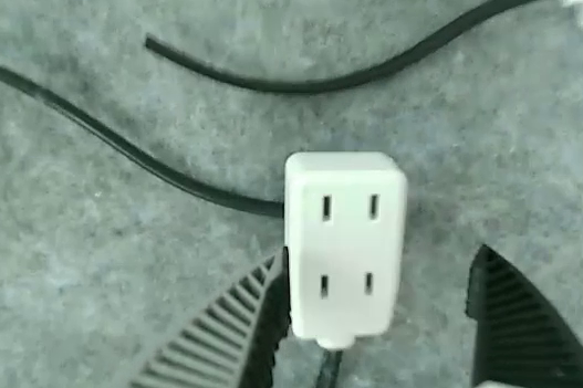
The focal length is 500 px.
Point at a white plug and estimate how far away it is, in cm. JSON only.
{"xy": [346, 197], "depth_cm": 12.4}
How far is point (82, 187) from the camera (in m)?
0.140
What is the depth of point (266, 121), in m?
0.149
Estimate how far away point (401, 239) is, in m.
0.130
